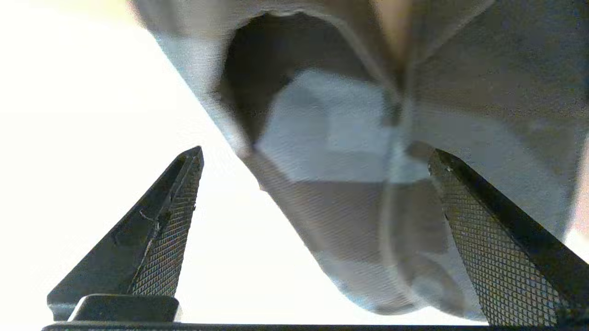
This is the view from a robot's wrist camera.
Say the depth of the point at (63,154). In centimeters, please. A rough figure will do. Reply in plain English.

The distance from the camera to the point at (63,154) is 25 cm.

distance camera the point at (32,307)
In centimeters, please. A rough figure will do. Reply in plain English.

The camera sees the point at (32,307) at a depth of 27 cm.

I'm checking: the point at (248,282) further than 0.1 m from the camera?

yep

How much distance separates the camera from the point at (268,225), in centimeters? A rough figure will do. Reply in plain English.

The z-distance from the camera to the point at (268,225) is 24 cm.

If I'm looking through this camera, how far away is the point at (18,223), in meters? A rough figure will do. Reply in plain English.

The range from the camera to the point at (18,223) is 0.26 m.

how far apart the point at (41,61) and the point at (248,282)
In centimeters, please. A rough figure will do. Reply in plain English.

Between the point at (41,61) and the point at (248,282), the distance is 21 cm.

